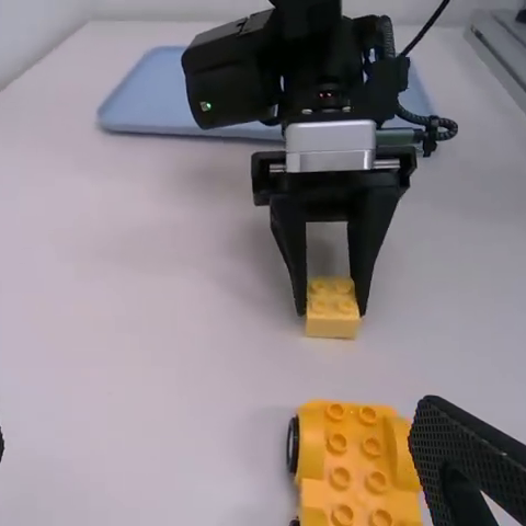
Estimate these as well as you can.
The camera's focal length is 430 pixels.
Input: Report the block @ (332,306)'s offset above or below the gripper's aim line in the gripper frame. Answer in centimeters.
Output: Down by 7.0 cm.
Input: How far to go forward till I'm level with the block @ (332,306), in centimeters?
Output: Approx. 16.4 cm.
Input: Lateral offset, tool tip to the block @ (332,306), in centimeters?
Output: Right by 8.1 cm.
